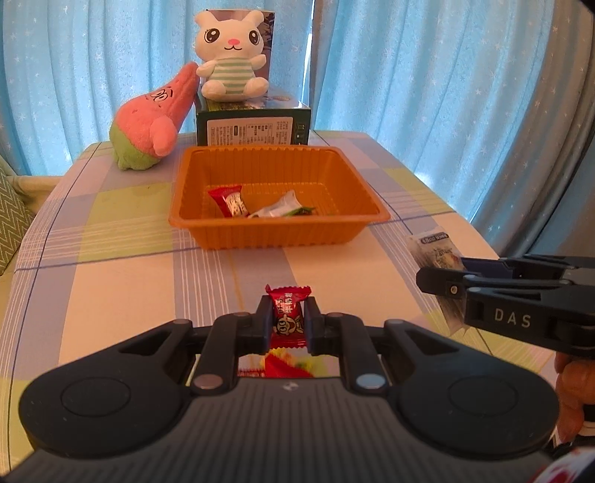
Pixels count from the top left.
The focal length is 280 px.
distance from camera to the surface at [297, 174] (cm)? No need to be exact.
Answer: 48 centimeters
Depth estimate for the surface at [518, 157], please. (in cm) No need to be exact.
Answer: 84 centimeters
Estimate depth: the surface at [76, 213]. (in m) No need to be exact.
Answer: 0.37 meters
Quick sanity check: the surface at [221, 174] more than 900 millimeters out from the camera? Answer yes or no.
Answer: no
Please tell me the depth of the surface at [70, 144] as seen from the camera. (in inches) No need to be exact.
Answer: 31 inches
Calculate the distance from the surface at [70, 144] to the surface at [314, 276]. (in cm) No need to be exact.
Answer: 105 centimeters
